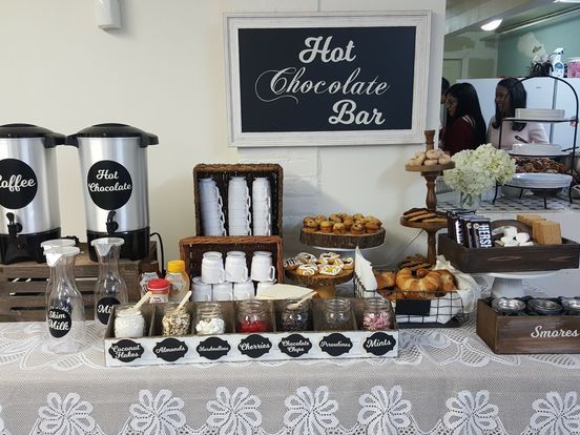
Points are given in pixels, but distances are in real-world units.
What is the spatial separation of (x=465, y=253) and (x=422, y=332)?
22cm

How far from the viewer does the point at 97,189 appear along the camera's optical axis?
1.28m

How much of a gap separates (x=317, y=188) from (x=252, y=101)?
37 centimetres

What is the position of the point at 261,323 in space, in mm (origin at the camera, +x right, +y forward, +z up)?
(-64, 1130, -234)

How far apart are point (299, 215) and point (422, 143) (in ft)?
1.60

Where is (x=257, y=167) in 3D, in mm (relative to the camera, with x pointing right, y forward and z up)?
(-94, 1499, 147)

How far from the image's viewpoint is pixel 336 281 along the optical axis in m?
1.36

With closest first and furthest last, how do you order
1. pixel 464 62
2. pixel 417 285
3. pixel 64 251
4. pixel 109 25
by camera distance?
pixel 64 251 → pixel 417 285 → pixel 109 25 → pixel 464 62

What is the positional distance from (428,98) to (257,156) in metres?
0.60

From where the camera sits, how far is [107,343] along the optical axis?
1.06 meters

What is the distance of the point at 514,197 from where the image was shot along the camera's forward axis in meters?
2.42

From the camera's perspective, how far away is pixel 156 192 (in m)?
1.77

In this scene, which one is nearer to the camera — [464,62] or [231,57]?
[231,57]

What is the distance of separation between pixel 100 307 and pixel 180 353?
0.29m

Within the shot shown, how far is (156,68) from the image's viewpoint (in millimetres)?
1681

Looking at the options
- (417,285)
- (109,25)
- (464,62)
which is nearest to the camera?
(417,285)

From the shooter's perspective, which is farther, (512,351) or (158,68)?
(158,68)

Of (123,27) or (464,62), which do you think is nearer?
(123,27)

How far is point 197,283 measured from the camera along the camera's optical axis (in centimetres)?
135

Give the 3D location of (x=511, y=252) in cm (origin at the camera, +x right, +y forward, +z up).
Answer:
(53, 124, -9)

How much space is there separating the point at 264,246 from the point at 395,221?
23.1 inches

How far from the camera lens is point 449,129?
3.04 meters

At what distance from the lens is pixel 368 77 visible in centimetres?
166
